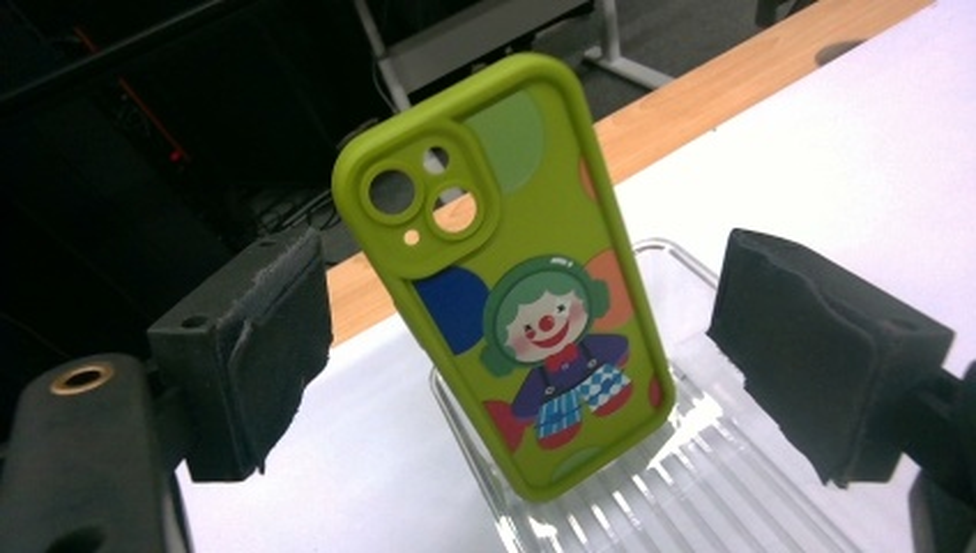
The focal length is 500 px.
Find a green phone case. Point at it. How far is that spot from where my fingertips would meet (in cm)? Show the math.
Where the fingertips would meet: pixel (532, 285), depth ≈ 11.2 cm
Green phone case: pixel (519, 277), depth ≈ 15.7 cm
Ahead = object depth - fingertip depth = 15.7 - 11.2 = 4.5 cm
Right of the fingertips ≈ 0.0 cm
Down from the fingertips ≈ -0.2 cm
Total distance = sqrt(ahead^2 + right^2 + down^2) = sqrt(4.5^2 + 0.0^2 + (-0.2)^2) = 4.5 cm
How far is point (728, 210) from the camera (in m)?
0.282
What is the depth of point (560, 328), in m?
0.170
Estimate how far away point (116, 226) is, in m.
1.032
